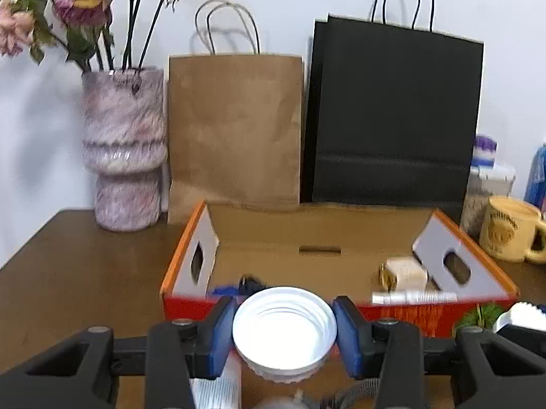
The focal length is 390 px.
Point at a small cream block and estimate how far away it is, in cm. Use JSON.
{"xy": [404, 274], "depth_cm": 42.6}
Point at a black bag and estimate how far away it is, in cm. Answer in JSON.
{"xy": [396, 118], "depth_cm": 53.1}
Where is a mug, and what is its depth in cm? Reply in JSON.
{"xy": [513, 230], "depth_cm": 52.2}
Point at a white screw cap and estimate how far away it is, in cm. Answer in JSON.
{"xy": [283, 334], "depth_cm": 13.1}
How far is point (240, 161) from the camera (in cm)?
57.3
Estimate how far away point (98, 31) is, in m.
0.43
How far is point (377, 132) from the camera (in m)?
0.54
